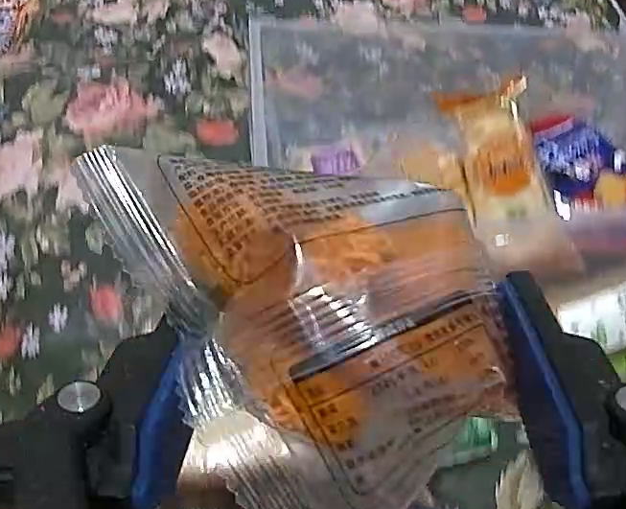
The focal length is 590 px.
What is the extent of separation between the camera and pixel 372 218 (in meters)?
0.11

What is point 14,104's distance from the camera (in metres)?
0.36

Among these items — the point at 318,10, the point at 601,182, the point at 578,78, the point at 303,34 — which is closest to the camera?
the point at 601,182

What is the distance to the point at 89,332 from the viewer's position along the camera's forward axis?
266 millimetres

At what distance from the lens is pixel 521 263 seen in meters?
0.24

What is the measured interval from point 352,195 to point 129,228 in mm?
42

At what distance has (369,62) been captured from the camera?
12.87 inches

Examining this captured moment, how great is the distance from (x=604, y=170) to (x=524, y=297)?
0.22 metres

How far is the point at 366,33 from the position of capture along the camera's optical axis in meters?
0.31

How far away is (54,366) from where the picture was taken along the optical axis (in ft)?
0.84

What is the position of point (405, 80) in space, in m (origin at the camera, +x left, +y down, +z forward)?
(-0.055, -0.103, 0.340)

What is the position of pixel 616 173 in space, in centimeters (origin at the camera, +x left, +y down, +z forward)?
(-16.5, -3.9, 28.9)

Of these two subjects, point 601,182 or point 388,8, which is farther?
point 388,8

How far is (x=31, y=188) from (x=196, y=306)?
0.858 ft

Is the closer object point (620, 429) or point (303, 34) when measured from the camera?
point (620, 429)

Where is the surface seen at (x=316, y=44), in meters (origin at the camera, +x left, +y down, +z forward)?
(-0.001, -0.116, 0.314)

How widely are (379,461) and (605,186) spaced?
0.787 ft

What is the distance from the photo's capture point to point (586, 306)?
24.3 centimetres

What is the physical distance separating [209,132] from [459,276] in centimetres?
27.2

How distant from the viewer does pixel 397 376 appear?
0.09 metres

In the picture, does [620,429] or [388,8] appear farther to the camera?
[388,8]

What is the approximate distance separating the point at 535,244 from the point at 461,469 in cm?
10.2

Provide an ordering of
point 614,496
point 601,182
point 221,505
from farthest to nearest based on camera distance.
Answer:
point 601,182, point 221,505, point 614,496
